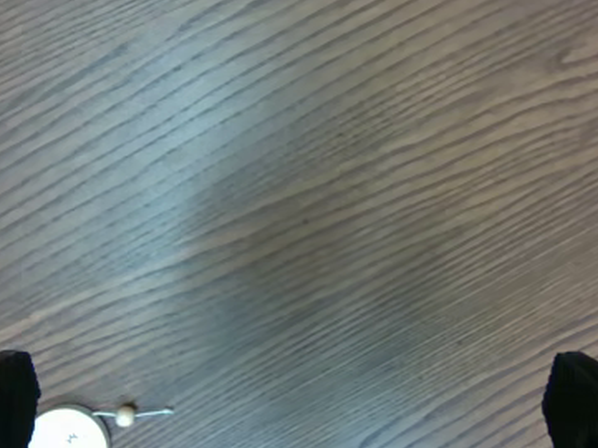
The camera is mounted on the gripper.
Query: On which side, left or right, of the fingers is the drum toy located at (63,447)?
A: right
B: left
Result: B: left
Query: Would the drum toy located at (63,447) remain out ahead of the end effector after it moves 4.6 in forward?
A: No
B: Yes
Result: B: Yes
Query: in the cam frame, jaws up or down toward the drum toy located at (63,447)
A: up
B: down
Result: B: down
